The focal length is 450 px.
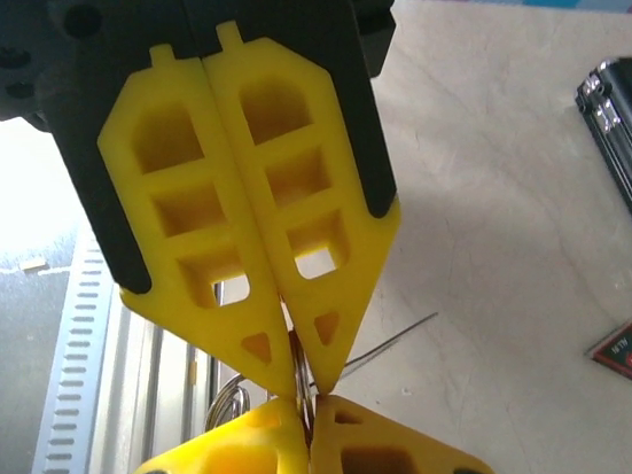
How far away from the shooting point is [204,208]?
3.01 inches

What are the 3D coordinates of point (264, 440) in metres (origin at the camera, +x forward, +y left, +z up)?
(0.071, 0.008, -0.033)

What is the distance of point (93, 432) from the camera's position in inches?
13.63

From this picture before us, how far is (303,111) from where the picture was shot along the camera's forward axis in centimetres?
7.5

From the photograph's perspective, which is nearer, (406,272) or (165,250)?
(165,250)

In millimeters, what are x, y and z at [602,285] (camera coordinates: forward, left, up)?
(466, -294, -50)

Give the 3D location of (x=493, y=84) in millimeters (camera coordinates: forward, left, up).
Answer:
(573, -221, 190)

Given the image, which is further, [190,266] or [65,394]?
[65,394]

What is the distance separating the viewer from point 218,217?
0.261 feet

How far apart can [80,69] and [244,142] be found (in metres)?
0.027

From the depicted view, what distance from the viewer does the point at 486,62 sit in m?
0.589

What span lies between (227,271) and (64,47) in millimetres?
51

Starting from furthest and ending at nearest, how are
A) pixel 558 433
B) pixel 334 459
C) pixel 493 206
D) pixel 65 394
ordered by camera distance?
pixel 493 206 > pixel 558 433 > pixel 65 394 > pixel 334 459

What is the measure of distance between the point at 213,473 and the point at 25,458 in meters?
0.363

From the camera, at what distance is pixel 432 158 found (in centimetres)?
51.0

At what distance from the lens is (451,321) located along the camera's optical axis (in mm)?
427

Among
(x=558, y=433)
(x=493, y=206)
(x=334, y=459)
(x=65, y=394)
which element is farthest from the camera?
(x=493, y=206)

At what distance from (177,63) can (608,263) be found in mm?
528

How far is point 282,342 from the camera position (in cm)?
7.9

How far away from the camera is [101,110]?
6.8cm

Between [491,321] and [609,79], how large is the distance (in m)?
0.313

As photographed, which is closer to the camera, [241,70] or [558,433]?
[241,70]

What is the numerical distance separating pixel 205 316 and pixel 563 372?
441mm
